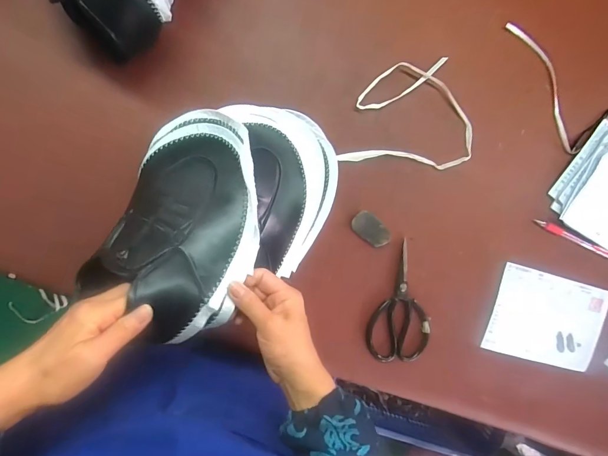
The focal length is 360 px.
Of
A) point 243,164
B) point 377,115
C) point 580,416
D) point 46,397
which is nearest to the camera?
point 46,397

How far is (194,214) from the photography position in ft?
1.31

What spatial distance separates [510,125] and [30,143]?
794mm

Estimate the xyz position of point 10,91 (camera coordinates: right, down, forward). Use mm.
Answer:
(-462, -214, 571)

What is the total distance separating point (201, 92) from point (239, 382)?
39.8 cm

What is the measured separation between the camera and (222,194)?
0.41 m

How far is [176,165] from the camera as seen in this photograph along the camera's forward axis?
43.5 centimetres

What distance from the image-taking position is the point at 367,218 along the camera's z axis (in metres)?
0.55

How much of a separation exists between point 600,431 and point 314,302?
0.78 meters

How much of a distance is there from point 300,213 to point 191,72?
0.830ft

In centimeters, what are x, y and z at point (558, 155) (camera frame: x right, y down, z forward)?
(42.6, -12.2, 60.8)

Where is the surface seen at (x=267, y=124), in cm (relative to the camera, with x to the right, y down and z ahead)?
(-4.9, -14.1, 49.4)

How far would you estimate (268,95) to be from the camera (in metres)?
0.53

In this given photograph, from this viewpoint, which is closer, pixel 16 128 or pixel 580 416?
pixel 16 128

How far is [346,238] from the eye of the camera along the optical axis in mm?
554

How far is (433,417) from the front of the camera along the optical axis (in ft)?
4.15

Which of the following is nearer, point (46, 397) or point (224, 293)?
point (46, 397)

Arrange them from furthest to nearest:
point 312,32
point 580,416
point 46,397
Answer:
1. point 580,416
2. point 312,32
3. point 46,397

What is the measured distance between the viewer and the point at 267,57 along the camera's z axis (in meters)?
0.51

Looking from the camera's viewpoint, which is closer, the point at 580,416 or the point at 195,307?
the point at 195,307

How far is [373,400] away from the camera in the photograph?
1.20 m

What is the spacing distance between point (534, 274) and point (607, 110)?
1.008ft

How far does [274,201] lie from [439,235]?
276 mm
